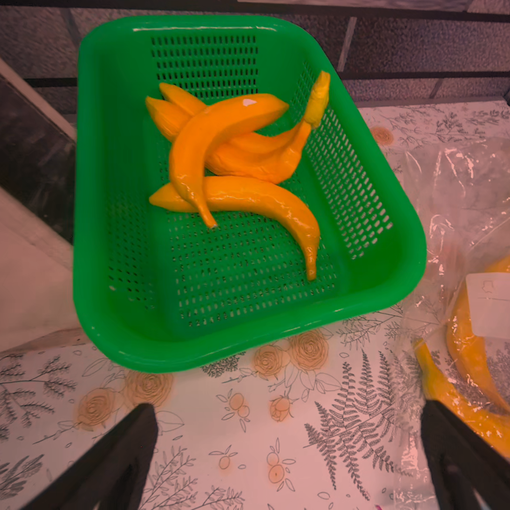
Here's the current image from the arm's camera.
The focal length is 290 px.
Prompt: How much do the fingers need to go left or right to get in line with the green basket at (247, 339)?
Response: Best guess: 2.5 cm to the left.

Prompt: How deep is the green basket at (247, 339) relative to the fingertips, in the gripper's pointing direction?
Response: About 8.6 cm.

